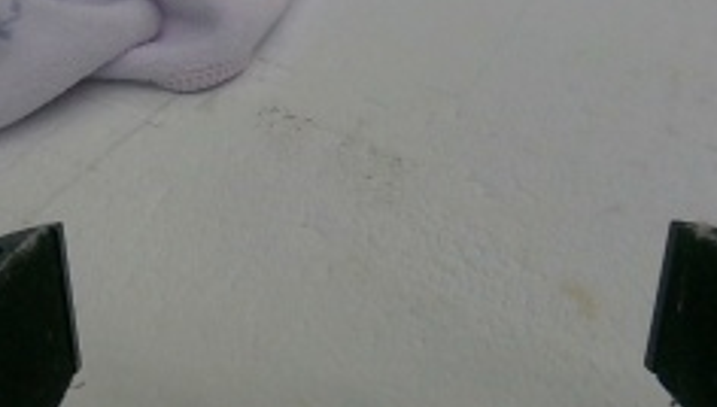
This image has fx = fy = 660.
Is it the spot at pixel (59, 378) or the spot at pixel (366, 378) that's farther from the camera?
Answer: spot at pixel (366, 378)
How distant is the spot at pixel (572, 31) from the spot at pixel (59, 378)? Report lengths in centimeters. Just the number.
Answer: 21.1
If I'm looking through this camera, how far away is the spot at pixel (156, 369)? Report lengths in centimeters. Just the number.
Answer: 13.4
